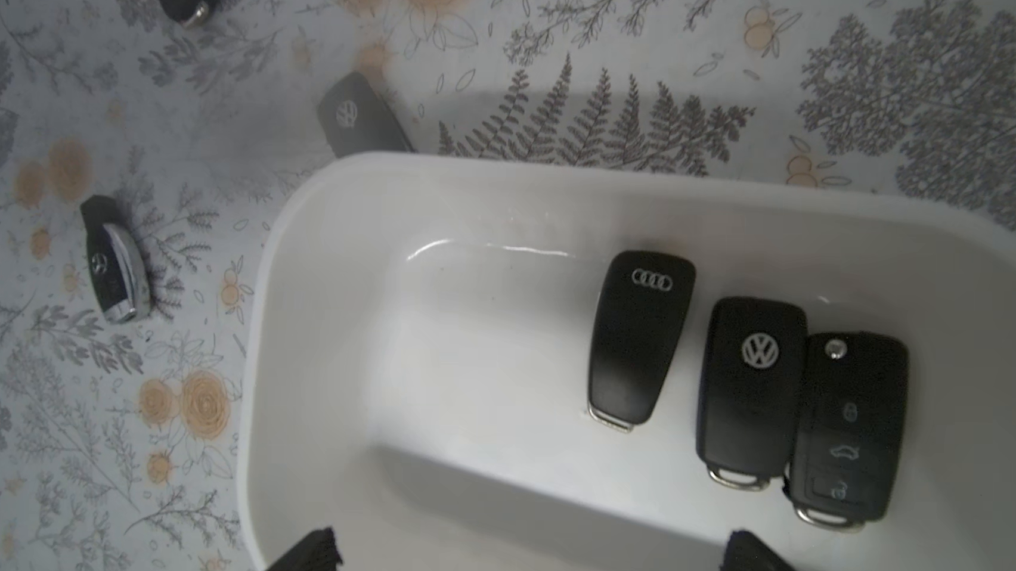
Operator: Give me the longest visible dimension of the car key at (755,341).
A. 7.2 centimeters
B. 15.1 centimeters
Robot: A
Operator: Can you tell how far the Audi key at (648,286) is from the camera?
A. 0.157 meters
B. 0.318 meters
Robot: A
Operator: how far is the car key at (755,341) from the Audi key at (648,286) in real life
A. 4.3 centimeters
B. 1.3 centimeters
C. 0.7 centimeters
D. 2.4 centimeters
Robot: A
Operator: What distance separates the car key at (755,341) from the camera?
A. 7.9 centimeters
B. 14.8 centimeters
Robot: B
